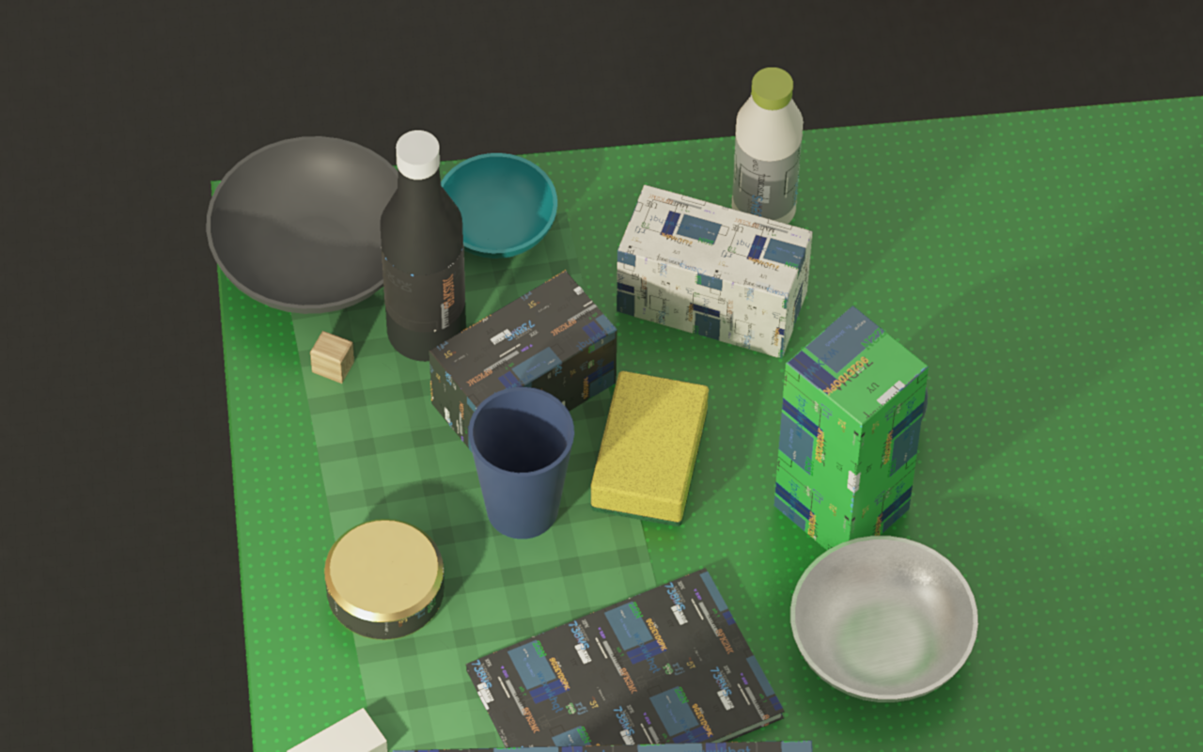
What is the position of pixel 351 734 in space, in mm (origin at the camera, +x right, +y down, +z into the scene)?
(-175, 252, 2923)

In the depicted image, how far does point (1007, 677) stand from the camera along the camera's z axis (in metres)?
2.973

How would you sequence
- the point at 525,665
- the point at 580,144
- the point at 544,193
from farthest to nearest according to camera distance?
the point at 580,144, the point at 544,193, the point at 525,665

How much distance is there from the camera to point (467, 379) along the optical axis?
301.8 centimetres

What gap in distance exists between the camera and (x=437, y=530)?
9.955ft

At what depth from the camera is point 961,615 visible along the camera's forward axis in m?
2.974

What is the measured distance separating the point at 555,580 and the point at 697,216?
29.6 centimetres

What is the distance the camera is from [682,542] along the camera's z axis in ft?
9.944

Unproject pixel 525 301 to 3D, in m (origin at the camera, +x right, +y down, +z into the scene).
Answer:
(-0.056, -0.055, 3.055)

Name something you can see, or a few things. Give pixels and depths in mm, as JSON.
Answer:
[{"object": "block", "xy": [332, 356], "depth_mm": 3080}]

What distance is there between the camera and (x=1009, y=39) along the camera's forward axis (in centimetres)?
414.4

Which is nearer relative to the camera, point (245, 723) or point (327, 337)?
point (327, 337)

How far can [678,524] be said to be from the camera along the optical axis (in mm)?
3035

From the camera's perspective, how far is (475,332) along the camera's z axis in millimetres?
3040

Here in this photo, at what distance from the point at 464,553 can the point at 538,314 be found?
7.22 inches

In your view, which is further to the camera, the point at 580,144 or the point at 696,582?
the point at 580,144

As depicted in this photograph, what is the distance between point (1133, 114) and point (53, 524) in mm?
1144

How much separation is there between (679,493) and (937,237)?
0.323 m
